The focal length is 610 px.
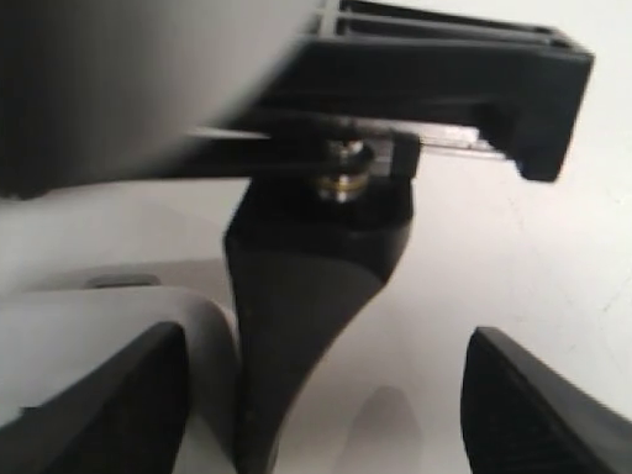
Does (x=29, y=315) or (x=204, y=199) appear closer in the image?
(x=29, y=315)

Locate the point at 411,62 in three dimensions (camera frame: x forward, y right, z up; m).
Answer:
(0.083, 0.013, 0.024)

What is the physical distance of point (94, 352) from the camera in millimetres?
133

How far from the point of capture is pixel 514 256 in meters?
0.161

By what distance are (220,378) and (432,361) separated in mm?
55

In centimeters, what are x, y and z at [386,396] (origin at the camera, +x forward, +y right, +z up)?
(15.3, 1.8, -4.0)

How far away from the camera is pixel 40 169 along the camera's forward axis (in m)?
0.074

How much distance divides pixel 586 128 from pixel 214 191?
0.346 ft

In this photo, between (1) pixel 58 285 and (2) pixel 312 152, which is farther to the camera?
(1) pixel 58 285

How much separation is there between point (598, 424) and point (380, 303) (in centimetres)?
8.1

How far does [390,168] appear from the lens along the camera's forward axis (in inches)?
3.69

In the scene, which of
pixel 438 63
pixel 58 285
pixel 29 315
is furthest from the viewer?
pixel 58 285

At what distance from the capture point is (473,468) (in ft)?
0.377

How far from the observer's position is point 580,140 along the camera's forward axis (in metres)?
0.169

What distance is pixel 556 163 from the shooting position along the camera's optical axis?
0.301 feet

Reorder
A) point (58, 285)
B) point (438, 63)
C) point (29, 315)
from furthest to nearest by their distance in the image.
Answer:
point (58, 285) > point (29, 315) > point (438, 63)

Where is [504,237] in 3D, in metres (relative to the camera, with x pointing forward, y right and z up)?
(0.163, 0.050, 0.000)

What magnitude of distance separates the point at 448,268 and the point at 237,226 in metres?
0.091

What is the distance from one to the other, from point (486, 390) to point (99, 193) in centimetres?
11.9

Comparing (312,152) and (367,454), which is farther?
(367,454)

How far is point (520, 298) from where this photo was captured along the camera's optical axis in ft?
0.518

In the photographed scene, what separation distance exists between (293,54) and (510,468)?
0.071 m

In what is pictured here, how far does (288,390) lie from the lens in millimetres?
106
